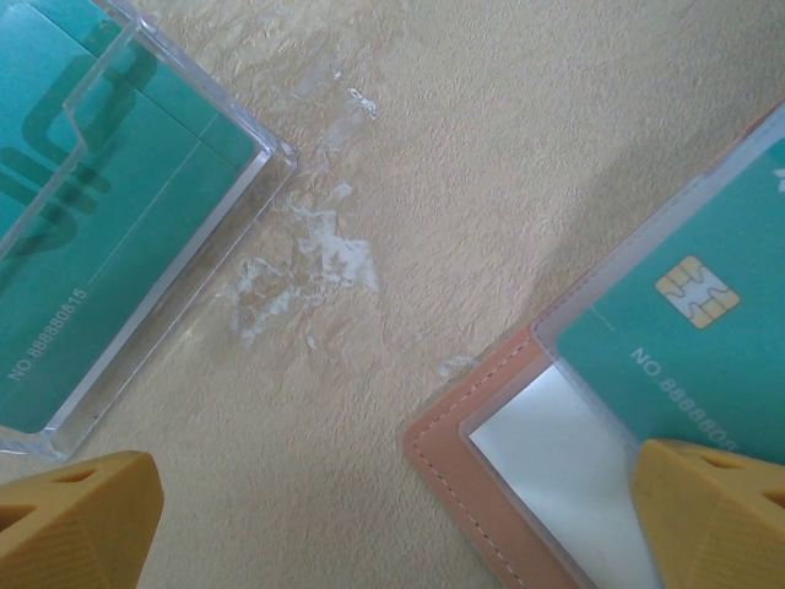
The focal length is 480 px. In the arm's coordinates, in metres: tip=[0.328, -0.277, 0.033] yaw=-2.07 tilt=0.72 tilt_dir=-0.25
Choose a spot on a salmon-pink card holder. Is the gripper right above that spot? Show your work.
Salmon-pink card holder: at (481, 482)
Spot straight below the gripper: (406, 458)
Error right in the image ≈ 0.016 m
Error up in the image ≈ -0.005 m
Image right, in the arm's axes = (cos(yaw), sin(yaw)) = (cos(-2.07), sin(-2.07)) = (-0.479, -0.878)
Image up, in the arm's axes = (-sin(yaw), cos(yaw)) = (0.878, -0.479)
Move = error right * image right + error up * image up = 0.016 * (-0.479, -0.878) + (-0.005) * (0.878, -0.479) = (-0.012, -0.012) m
Goal = tip + move = (0.328, -0.277) + (-0.012, -0.012) = (0.316, -0.289) m
Length of the move = sqrt((-0.012)^2 + (-0.012)^2) = 0.017 m
Lined up (within 0.02 m)? 0.017 < 0.02, so yes
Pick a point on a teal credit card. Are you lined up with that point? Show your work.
Teal credit card: at (687, 333)
Spot straight below the gripper: (406, 458)
Error right in the image ≈ 0.055 m
Error up in the image ≈ 0.024 m
Image right, in the arm's axes = (cos(yaw), sin(yaw)) = (cos(-2.07), sin(-2.07)) = (-0.479, -0.878)
Image up, in the arm's axes = (-sin(yaw), cos(yaw)) = (0.878, -0.479)
Move = error right * image right + error up * image up = 0.055 * (-0.479, -0.878) + 0.024 * (0.878, -0.479) = (-0.005, -0.060) m
Goal = tip + move = (0.328, -0.277) + (-0.005, -0.060) = (0.323, -0.337) m
Length of the move = sqrt((-0.005)^2 + (-0.060)^2) = 0.060 m
Lined up (within 0.02 m)? 0.060 >= 0.02, so no
